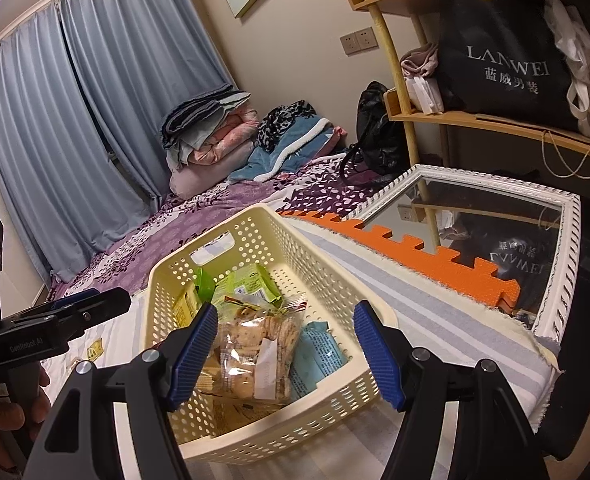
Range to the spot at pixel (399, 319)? The distance from the camera to the spot at pixel (399, 319) is 23.9 cm.
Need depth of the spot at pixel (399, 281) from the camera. Measured from the camera, the spot at pixel (399, 281) is 28.0 cm away.
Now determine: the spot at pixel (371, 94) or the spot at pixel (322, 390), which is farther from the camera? Measured from the camera, the farther of the spot at pixel (371, 94) and the spot at pixel (322, 390) is the spot at pixel (371, 94).
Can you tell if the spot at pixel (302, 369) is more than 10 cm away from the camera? yes
